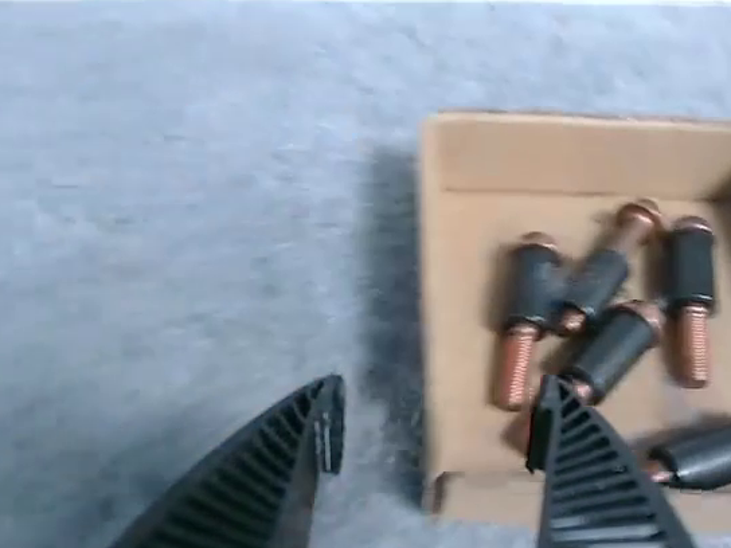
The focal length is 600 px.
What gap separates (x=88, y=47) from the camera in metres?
0.35

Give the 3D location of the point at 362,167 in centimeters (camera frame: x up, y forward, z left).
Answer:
(5.0, 28.6, 0.2)

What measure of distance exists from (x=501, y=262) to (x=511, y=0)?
228 millimetres

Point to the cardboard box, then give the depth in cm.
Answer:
(468, 251), 25.4 cm

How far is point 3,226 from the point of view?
0.26m

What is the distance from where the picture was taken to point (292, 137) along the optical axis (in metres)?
0.30

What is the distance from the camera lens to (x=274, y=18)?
14.61 inches

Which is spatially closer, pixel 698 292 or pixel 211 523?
pixel 211 523

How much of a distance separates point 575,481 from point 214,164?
0.769 feet

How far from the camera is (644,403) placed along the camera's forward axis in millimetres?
209

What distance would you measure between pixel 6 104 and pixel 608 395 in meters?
0.31

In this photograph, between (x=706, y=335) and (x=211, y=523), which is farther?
(x=706, y=335)

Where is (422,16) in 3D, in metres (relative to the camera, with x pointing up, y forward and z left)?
(0.159, 0.376, -0.035)

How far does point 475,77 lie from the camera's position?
0.34m

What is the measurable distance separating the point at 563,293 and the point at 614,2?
268mm

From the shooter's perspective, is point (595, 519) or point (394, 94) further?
point (394, 94)

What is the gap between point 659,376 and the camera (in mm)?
215

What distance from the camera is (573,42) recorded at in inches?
14.31
